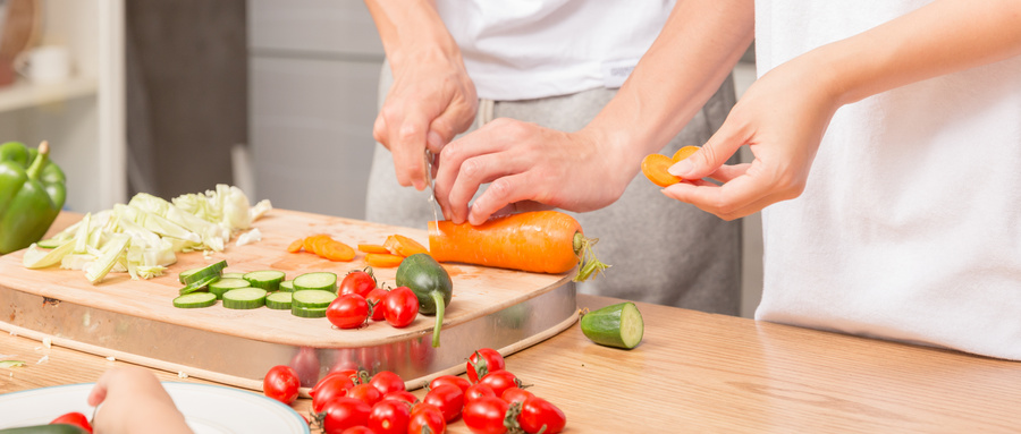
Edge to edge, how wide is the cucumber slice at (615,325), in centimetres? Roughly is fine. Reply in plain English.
I'd estimate 3 centimetres.
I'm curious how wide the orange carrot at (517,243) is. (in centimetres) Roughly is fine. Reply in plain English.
I'd estimate 5 centimetres.
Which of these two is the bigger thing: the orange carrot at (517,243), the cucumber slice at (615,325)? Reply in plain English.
The orange carrot is bigger.
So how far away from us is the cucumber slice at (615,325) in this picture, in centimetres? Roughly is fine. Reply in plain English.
About 100 centimetres.
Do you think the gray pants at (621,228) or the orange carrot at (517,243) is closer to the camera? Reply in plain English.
The closer one is the orange carrot.
